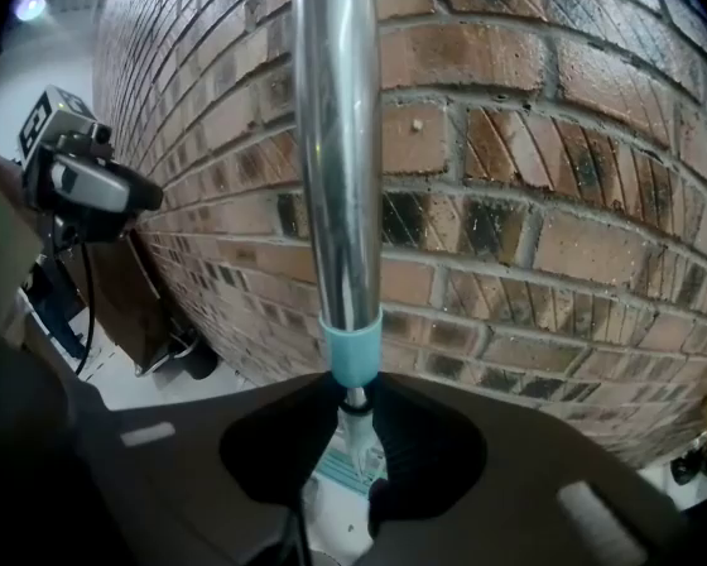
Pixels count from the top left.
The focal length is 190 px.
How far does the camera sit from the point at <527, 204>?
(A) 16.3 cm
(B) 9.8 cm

B

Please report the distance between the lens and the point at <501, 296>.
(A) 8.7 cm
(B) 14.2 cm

B

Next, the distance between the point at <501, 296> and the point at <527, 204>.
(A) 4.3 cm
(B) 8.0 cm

B

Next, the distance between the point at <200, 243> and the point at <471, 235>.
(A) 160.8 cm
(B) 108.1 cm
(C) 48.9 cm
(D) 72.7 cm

C

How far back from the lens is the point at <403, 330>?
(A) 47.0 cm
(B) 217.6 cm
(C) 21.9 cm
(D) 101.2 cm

C

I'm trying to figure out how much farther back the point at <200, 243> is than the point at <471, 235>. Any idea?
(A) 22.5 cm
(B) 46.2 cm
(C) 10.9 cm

A

